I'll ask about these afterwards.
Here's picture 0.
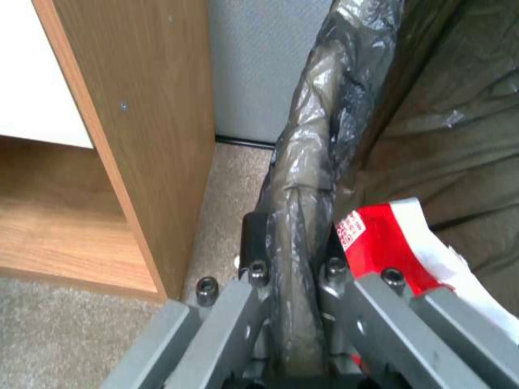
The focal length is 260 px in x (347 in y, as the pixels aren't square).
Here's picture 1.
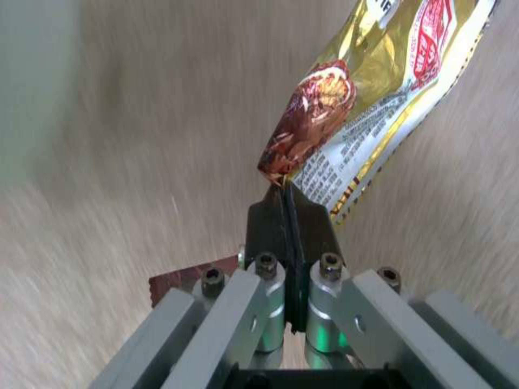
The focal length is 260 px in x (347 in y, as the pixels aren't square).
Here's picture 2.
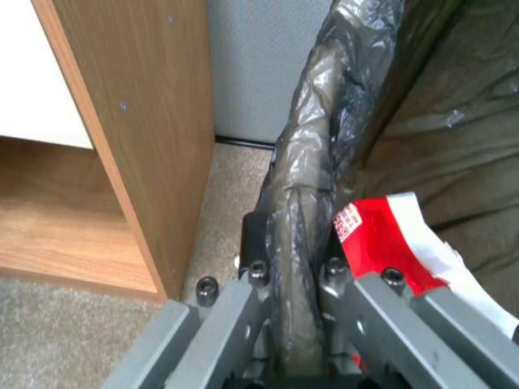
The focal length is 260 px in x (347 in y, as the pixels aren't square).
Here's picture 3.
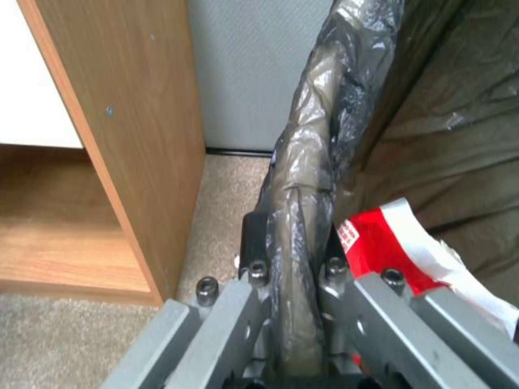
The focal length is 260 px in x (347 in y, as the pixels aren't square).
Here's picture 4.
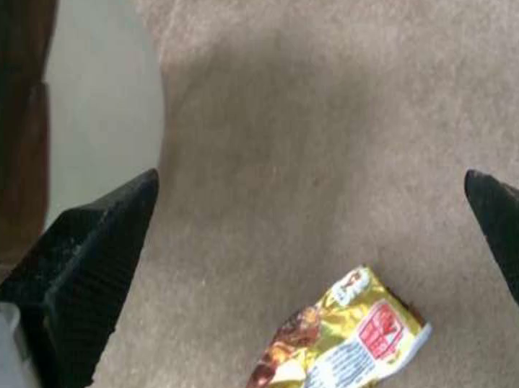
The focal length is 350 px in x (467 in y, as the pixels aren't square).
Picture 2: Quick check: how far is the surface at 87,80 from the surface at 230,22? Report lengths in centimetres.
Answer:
Close to 33.0 cm.
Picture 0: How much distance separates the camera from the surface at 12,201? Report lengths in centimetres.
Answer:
About 42.4 cm.
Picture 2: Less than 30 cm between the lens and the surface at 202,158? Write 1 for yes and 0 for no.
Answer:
0
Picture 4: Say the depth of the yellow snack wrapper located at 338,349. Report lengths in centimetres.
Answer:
The camera is 30.0 cm from the yellow snack wrapper located at 338,349.
